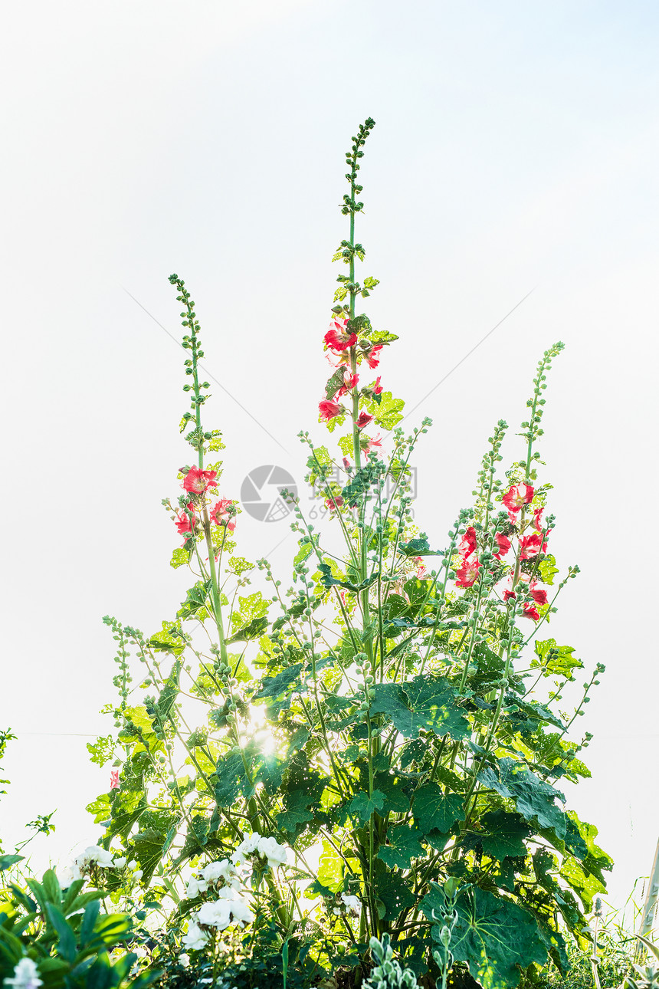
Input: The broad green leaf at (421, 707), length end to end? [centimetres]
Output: 18.9
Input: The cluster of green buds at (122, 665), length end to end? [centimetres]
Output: 26.6
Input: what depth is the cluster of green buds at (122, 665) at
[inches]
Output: 69.5
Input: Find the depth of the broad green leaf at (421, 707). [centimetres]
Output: 144.0
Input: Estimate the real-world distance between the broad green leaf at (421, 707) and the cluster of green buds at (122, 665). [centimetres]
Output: 75.8
